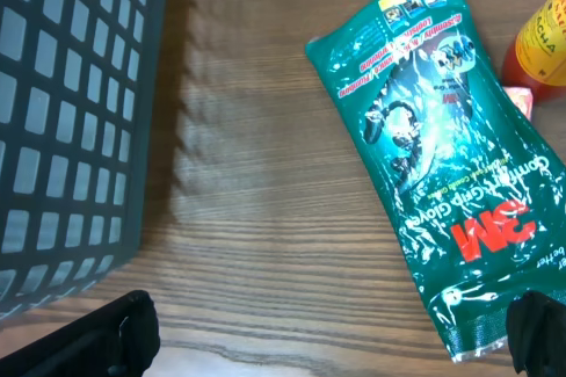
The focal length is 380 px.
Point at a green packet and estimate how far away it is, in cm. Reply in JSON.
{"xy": [503, 234], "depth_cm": 27.2}
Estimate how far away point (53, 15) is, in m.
0.23
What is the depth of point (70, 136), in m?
0.25
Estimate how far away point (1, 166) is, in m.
0.20
